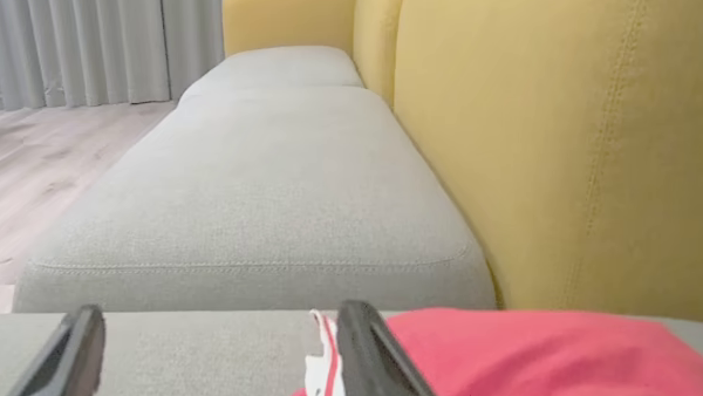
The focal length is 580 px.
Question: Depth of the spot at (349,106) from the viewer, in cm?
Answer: That's 134.1 centimeters.

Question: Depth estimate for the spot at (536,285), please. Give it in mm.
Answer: 634 millimeters, roughly.

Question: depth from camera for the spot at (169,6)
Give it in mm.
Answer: Around 3658 millimeters.

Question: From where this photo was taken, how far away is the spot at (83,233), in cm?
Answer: About 66.0 centimeters from the camera.

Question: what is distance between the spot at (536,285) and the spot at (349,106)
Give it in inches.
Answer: About 31.0 inches.

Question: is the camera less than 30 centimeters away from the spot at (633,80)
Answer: no

